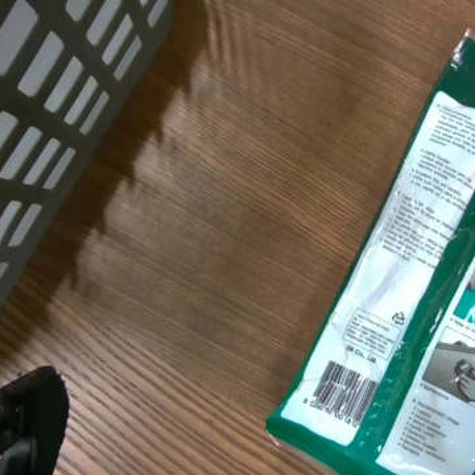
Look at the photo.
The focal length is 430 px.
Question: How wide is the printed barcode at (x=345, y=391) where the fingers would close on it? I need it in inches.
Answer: That'd be about 1.4 inches.

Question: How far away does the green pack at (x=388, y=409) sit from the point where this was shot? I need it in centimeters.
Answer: The depth is 27.1 centimeters.

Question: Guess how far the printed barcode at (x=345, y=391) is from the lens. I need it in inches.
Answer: Approximately 10.6 inches.

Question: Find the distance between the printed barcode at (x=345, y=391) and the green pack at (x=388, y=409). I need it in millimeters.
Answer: They're about 31 millimeters apart.

